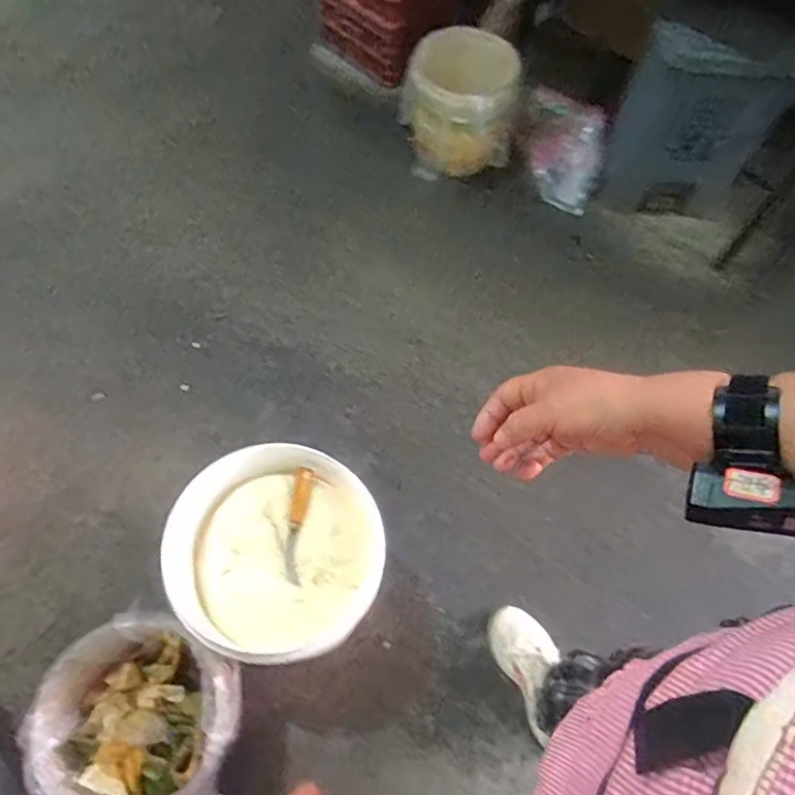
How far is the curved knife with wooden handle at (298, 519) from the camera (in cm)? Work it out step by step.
Edge pixels: (306, 468), (288, 580)
True size ≈ 17.9 cm
Apparent size = √((306 - 288)² + (580 - 468)²) = 113 px
Focal length ≈ 620 px
Depth = focal length × true size / apparent size = 620 × 17.9 / 113 = 98.2 cm
